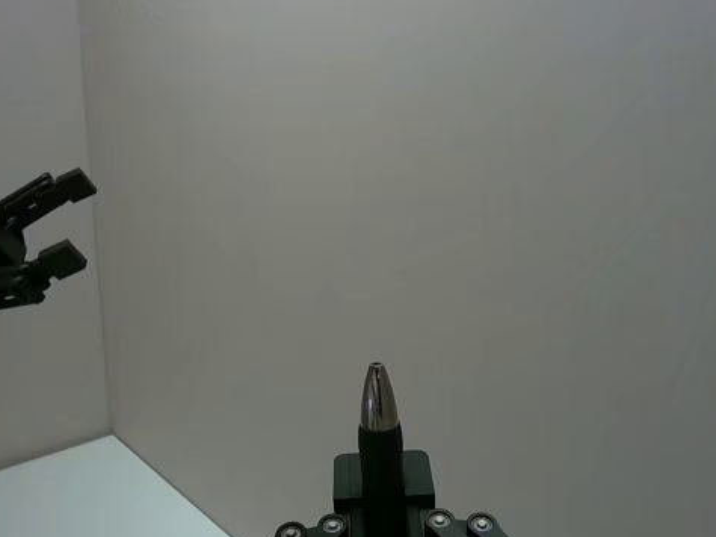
the spot at pixel 505,77-the pen at pixel 381,457 closer to camera: the pen at pixel 381,457
depth to the spot at pixel 547,70: 33.8 centimeters
more distant: the spot at pixel 553,259 or the spot at pixel 413,245: the spot at pixel 413,245
the spot at pixel 17,468 or the spot at pixel 517,96 farther away: the spot at pixel 17,468
the spot at pixel 481,224 / the pen at pixel 381,457 distance: 27.0 centimeters
the spot at pixel 481,224 depth: 38.5 centimeters
Euclidean the spot at pixel 505,77–the spot at pixel 547,70: 2.8 centimeters
